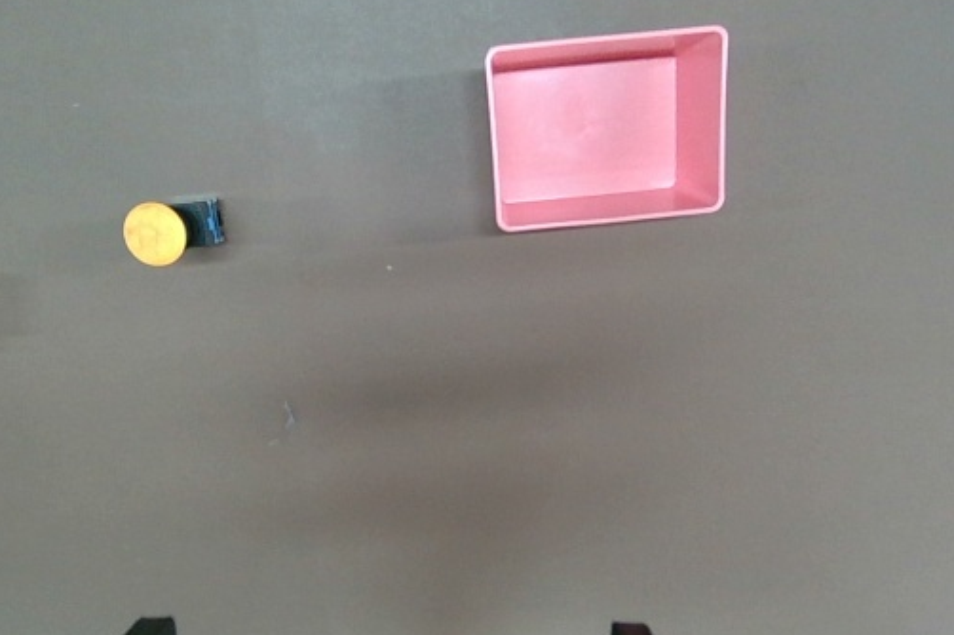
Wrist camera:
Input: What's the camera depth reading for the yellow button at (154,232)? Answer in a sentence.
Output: It's 44.7 cm away.
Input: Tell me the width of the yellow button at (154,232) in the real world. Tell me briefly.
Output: About 3.8 cm across.
